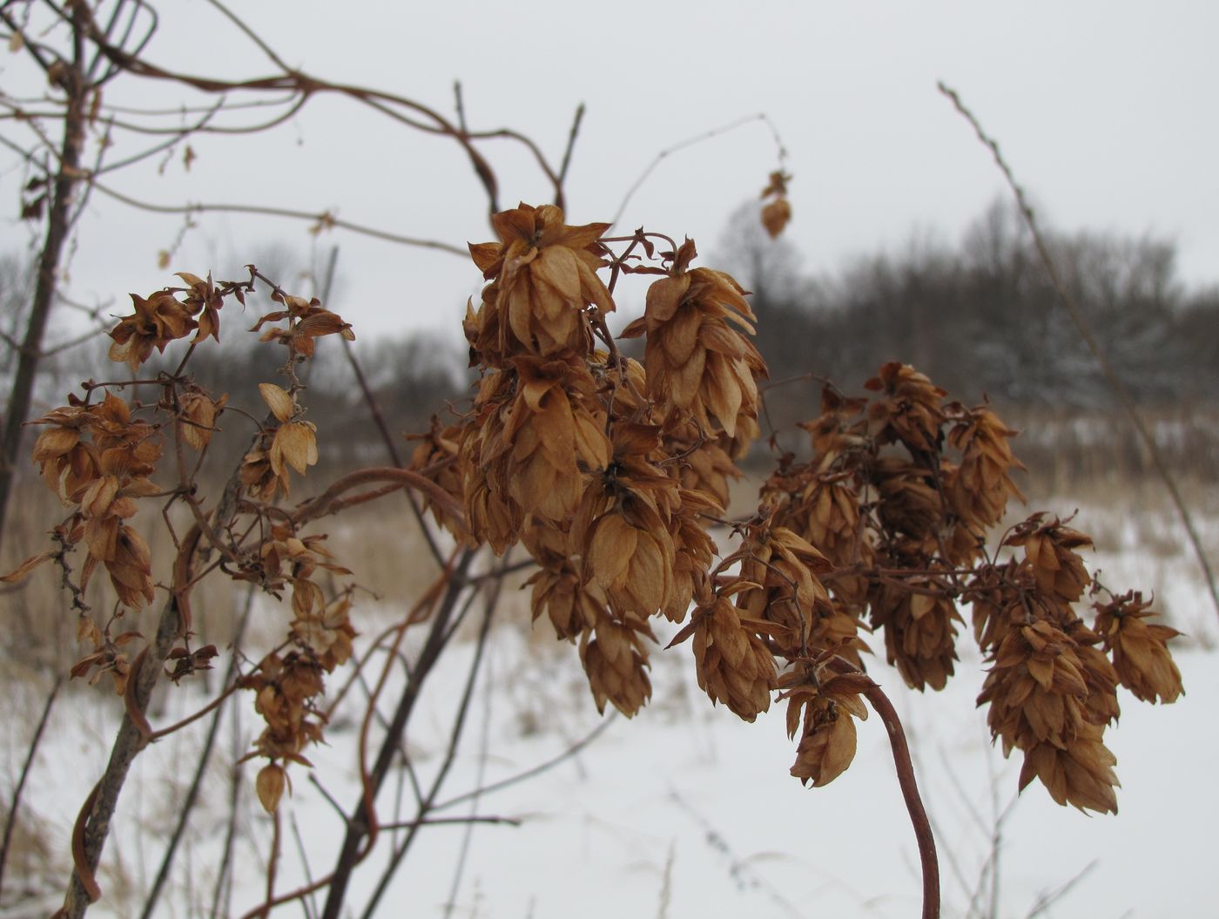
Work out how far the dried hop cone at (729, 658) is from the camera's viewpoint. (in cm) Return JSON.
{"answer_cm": 23.7}
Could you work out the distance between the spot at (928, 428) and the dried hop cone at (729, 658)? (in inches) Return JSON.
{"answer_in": 5.2}
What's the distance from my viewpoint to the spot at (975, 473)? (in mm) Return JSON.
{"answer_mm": 327}
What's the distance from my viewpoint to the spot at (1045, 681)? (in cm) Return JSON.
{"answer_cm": 27.1}
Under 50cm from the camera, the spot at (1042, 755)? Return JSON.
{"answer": true}
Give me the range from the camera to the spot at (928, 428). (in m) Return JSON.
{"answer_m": 0.333}
